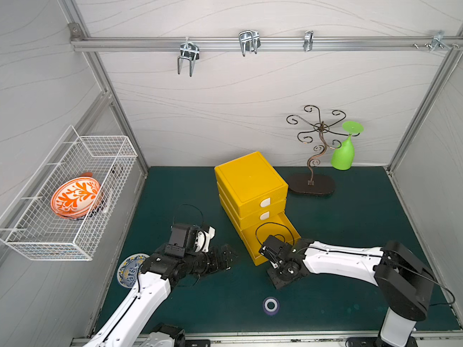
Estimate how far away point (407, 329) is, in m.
0.555
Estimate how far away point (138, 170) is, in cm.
123.5
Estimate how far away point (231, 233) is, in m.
1.021
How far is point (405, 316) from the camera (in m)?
0.487
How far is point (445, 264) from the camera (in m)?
0.942
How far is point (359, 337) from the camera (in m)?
0.775
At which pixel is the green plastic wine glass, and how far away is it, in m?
(342, 157), 0.976 m
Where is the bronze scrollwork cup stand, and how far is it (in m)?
(308, 184), 1.158 m
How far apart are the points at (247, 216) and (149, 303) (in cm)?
44.3
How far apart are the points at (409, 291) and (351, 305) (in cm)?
41.7
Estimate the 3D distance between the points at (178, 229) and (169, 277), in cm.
12.1
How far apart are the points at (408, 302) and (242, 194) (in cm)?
54.0
